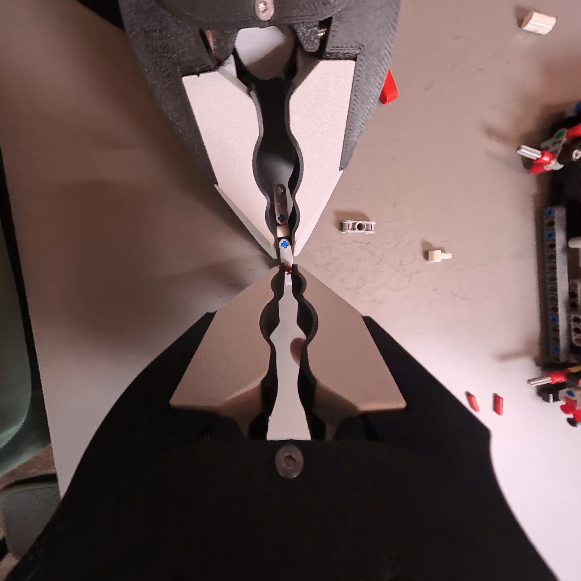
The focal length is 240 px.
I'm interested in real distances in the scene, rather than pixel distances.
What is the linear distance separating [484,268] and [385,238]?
0.080 meters

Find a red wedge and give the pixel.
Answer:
[389,89]

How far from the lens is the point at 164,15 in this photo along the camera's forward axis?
3.03 inches

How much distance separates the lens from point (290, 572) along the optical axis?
0.037 metres

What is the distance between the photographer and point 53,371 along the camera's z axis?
0.172 m

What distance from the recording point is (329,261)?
17.6 cm

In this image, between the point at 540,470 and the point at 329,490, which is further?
the point at 540,470

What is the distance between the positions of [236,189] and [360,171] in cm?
9.5

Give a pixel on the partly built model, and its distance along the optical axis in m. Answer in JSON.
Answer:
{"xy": [559, 251], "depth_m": 0.174}

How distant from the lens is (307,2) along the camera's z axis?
75mm

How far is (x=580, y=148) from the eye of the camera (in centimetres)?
14.9

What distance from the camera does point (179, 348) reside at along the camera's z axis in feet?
0.263

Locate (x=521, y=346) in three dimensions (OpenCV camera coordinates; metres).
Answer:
(0.184, 0.045, 0.194)

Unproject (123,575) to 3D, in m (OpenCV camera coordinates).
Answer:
(-0.025, 0.043, 0.037)

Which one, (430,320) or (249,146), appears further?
(430,320)

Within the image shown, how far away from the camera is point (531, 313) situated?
0.191 m

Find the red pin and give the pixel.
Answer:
(287, 268)

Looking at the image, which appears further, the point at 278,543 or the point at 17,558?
the point at 17,558

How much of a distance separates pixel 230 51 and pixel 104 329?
0.584ft

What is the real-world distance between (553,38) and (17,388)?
0.430 metres
